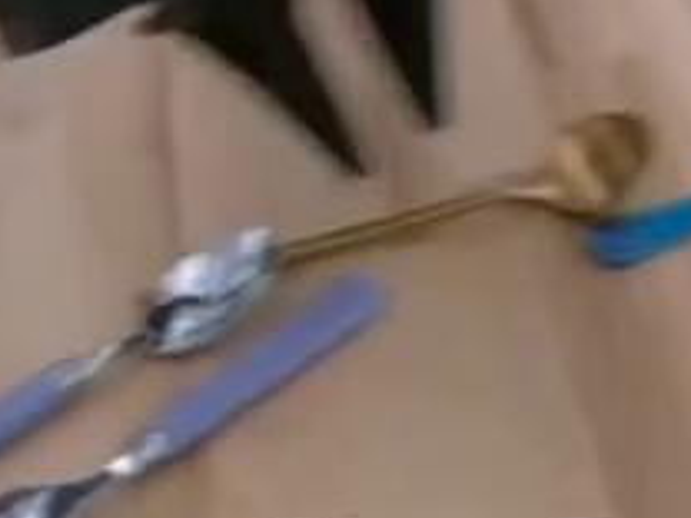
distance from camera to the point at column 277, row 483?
Roughly 30cm.
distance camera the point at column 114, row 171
Roughly 41cm.
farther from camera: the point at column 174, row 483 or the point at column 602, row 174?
The point at column 602, row 174.
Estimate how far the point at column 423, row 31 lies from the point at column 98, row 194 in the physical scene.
Roughly 14cm.
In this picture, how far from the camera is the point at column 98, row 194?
Roughly 40cm.
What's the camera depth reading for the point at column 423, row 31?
Roughly 34cm.
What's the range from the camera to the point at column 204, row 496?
Roughly 30cm.
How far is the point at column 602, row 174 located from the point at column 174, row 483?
Roughly 18cm.
